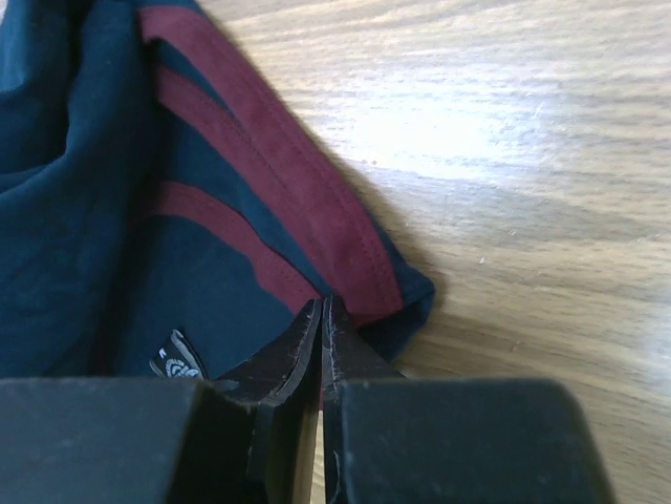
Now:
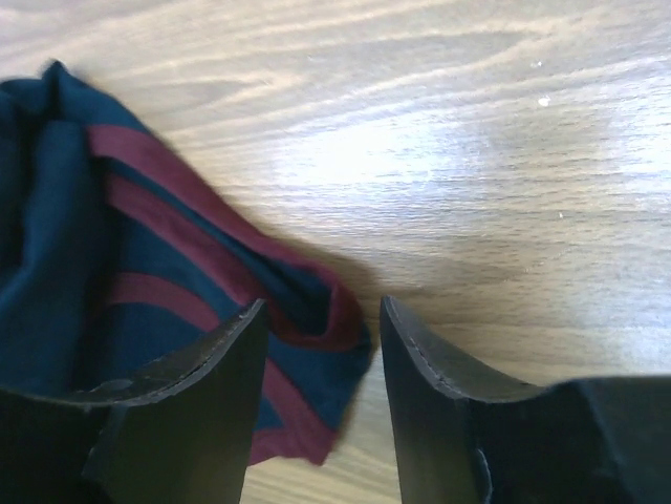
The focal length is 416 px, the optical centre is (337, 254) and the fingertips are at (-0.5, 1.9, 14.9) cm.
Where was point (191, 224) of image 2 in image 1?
[239, 130]
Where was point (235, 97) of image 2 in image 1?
out of view
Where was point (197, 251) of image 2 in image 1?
[246, 163]
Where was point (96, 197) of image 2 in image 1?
[147, 95]
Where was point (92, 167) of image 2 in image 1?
[142, 56]
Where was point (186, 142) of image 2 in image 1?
[247, 33]
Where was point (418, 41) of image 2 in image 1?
out of view
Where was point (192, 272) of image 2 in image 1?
[237, 186]
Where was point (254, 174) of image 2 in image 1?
[322, 76]
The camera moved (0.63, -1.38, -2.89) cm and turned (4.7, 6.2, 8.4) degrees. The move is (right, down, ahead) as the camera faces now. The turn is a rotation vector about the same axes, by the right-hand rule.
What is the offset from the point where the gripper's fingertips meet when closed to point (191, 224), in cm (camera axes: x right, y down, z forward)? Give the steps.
Same point in image 1: (239, 130)
Lens distortion: small
With the camera's turn undone = (239, 130) rotated by (-4.7, -6.2, -8.4) degrees = (178, 182)
Disparity in y = 182 - 224 = -42 px
Pixels from centre = 182 - 254 = -72 px
Depth = (focal length × move down - pixels from centre × move ahead) / disparity = (416 × (-1.38) - (-72) × (-2.89)) / (-42) = (-574.08 - 208.08) / (-42) = -782.16 / (-42) = 18.6 cm
Right of the camera = (x - centre x) × depth / focal length = (191 - 337) × 18.6 / 416 = -6.5 cm
Down from the camera = (y - centre y) × depth / focal length = (224 - 254) × 18.6 / 416 = -1.3 cm
Offset = (right, down, depth) - fingertips = (-6.5, -1.3, 18.6) - (-0.5, 1.9, 14.9) = (-6.0, -3.2, 3.7) cm
Between the fingers? no
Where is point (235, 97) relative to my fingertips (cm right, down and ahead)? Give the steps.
Same point in image 1: out of view, so can't triangulate
Estimated depth ≈ 17.3 cm
Right of the camera = (x - centre x) × depth / focal length = (235 - 337) × 17.3 / 416 = -4.2 cm
Down from the camera = (y - centre y) × depth / focal length = (97 - 254) × 17.3 / 416 = -6.5 cm
Offset = (right, down, depth) - fingertips = (-4.2, -6.5, 17.3) - (-0.5, 1.9, 14.9) = (-3.7, -8.4, 2.4) cm
Between the fingers? no
